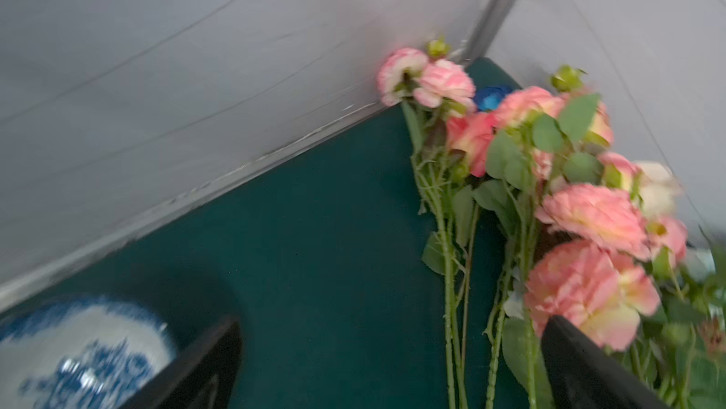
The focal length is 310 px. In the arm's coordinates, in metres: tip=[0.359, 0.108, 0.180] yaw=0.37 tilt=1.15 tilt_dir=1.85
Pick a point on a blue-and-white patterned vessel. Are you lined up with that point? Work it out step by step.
Blue-and-white patterned vessel: at (48, 372)
Going straight down, the gripper lands at: (342, 388)
Error right in the picture: about -0.172 m
Error up in the picture: about 0.002 m
Picture right, in the arm's axes = (cos(yaw), sin(yaw)) = (cos(0.37), sin(0.37)) = (0.932, 0.362)
Picture up, in the arm's axes = (-sin(yaw), cos(yaw)) = (-0.362, 0.932)
Move = error right * picture right + error up * picture up = -0.172 * (0.932, 0.362) + 0.002 * (-0.362, 0.932) = (-0.161, -0.060) m
Goal = tip + move = (0.359, 0.108) + (-0.161, -0.060) = (0.198, 0.048) m
Distance to move = sqrt((-0.161)^2 + (-0.060)^2) = 0.172 m
Lined up (within 0.02 m)? 0.172 >= 0.02, so no
